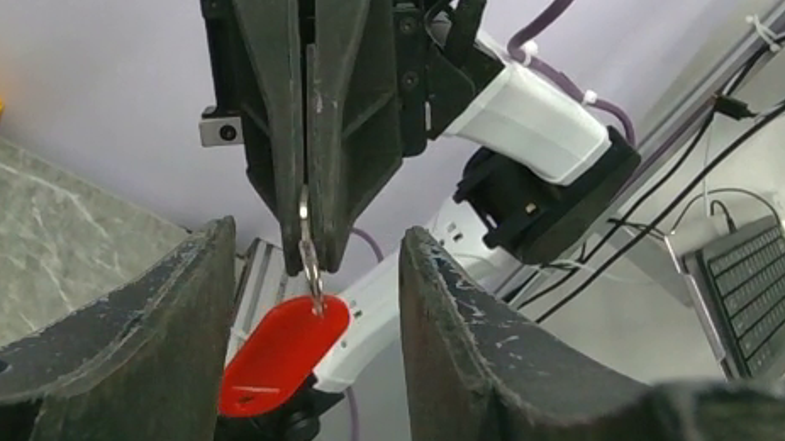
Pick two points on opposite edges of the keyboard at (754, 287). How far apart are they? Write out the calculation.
True size ≈ 13.2 cm
Endpoints: (734, 232), (780, 359)
Size in pixels = √((780 − 734)² + (359 − 232)²) = 135 px
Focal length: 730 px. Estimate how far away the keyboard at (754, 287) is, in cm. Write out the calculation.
Depth = focal length × true size / size in pixels = 730 × 13.2 / 135 = 71.4 cm
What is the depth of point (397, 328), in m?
0.623
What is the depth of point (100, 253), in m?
0.796
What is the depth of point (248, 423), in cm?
66.1
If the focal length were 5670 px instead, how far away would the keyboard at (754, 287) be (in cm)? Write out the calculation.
Depth = focal length × true size / size in pixels = 5670 × 13.2 / 135 = 554.4 cm
